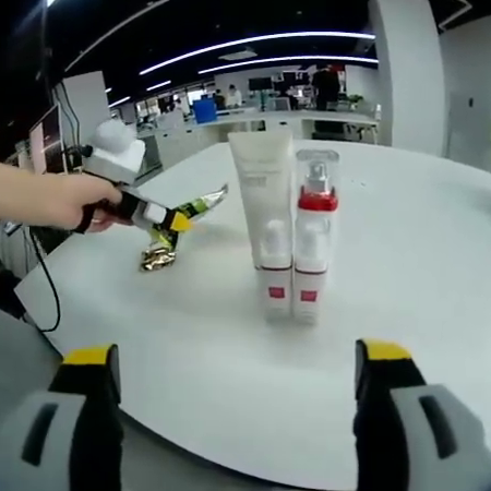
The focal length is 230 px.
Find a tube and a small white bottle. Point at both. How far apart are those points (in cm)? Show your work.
Tube: pixel (262, 154), depth ≈ 19.3 cm
Small white bottle: pixel (276, 241), depth ≈ 18.5 cm
Gap across the image ≈ 7.9 cm
Depth gap = 19.3 − 18.5 = 0.8 cm
Distance = √(gap across the image² + depth gap²) = √(7.9² + 0.8²) = 7.9 cm
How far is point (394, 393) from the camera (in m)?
0.053
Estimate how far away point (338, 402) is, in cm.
15.2
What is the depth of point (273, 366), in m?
0.197
